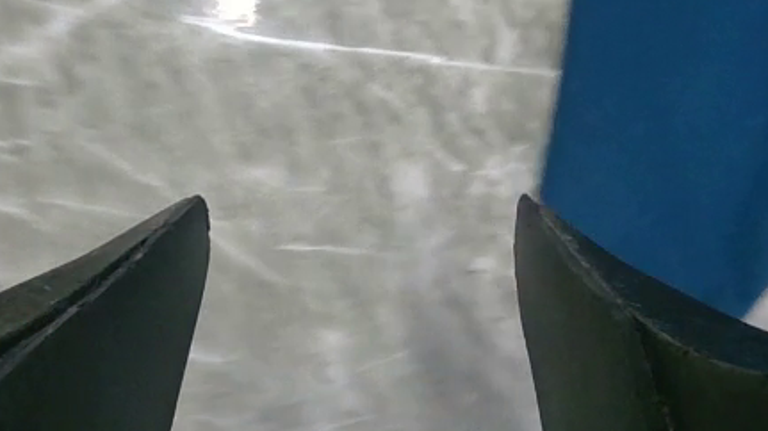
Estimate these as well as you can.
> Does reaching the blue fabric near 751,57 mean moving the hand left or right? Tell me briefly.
Right, I think.
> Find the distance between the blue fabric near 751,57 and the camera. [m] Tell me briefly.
Roughly 0.239 m.
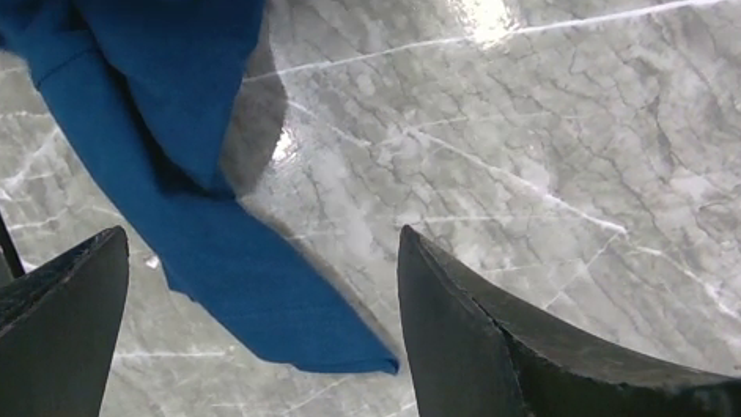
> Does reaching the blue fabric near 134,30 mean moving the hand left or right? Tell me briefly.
Left, I think.
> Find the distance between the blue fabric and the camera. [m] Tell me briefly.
Roughly 0.262 m.
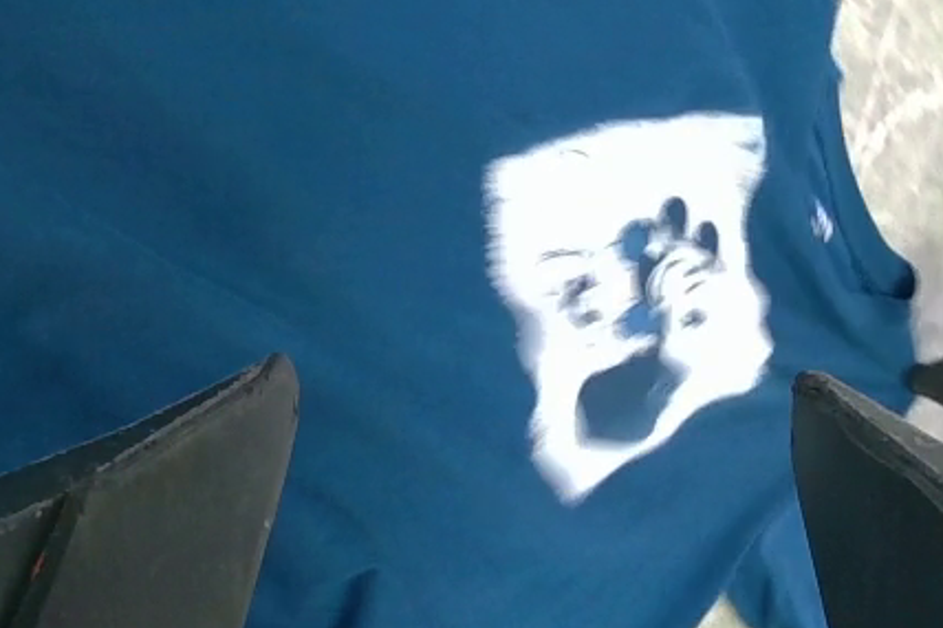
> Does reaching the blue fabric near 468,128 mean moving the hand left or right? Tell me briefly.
Left, I think.
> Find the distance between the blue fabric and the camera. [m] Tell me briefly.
Roughly 0.334 m.
